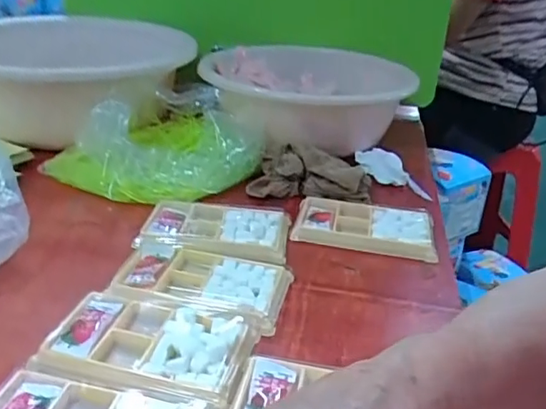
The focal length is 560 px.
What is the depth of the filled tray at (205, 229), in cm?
52.9
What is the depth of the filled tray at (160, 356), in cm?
38.5
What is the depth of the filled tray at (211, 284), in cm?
45.5
